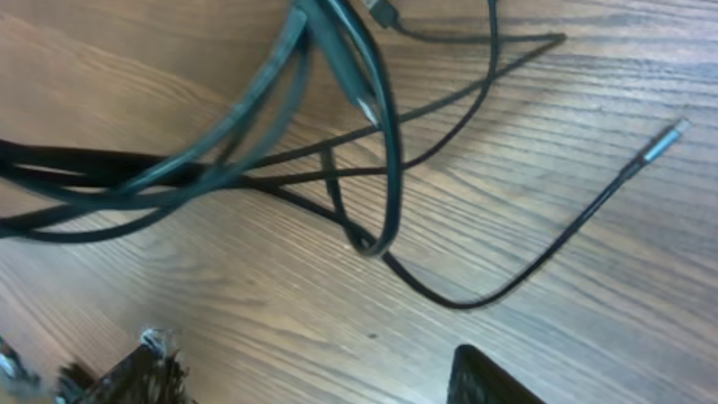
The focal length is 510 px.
Operator: Distance the end effector must still advance to draw level with the small plug @ x=382, y=11 in centimeters? Round it.
Robot: 32
Operator: In the image from the wrist camera, what shift lines the gripper up on the small plug @ x=382, y=11 in centimeters? Round it.
Robot: right by 4 and up by 3
